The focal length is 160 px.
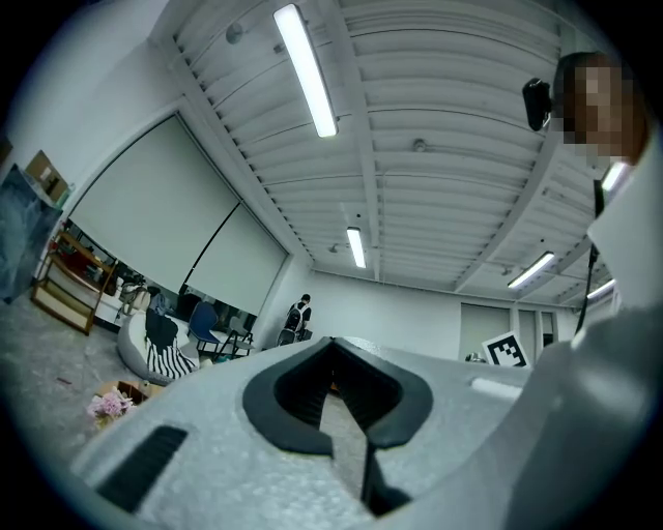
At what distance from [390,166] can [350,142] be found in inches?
20.72

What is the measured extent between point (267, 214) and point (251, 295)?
167.0 centimetres

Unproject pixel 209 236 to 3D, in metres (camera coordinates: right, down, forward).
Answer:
(-1.890, -0.371, 2.071)

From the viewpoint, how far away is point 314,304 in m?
4.129

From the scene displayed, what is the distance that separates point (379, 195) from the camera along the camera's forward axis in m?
1.990

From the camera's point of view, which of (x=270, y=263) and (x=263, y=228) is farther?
(x=270, y=263)

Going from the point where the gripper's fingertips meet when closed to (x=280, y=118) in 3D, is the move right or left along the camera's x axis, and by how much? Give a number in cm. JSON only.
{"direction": "left", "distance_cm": 60.5}

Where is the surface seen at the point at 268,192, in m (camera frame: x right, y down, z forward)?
(-1.135, -1.250, 2.615)

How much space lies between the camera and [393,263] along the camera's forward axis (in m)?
3.316

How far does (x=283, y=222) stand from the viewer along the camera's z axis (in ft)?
10.537

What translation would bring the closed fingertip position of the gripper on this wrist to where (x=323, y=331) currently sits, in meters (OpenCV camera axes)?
(-0.191, 1.737, 3.587)

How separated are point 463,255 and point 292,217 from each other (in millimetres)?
3345

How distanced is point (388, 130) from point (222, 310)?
355.3 centimetres

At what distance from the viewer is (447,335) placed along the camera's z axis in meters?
2.905

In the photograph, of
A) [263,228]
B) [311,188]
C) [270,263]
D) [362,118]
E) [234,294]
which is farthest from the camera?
[270,263]

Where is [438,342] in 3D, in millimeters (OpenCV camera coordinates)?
(2436, 1858, 2894)

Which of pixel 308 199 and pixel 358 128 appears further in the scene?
pixel 308 199

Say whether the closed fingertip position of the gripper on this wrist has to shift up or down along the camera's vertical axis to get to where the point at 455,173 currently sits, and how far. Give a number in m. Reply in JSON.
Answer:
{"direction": "up", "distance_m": 1.027}

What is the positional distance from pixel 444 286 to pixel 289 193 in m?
3.966

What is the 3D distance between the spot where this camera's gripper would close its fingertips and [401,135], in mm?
1870

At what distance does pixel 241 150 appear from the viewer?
1933 millimetres

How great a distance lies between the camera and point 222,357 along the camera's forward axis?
2.086m

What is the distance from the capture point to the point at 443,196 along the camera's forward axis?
1630mm

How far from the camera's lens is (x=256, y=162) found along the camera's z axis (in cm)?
208.1

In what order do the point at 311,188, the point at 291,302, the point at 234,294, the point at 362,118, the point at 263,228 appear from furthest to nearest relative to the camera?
the point at 291,302
the point at 263,228
the point at 234,294
the point at 311,188
the point at 362,118

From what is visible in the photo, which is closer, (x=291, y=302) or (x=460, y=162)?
(x=460, y=162)

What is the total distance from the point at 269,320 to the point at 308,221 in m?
2.341
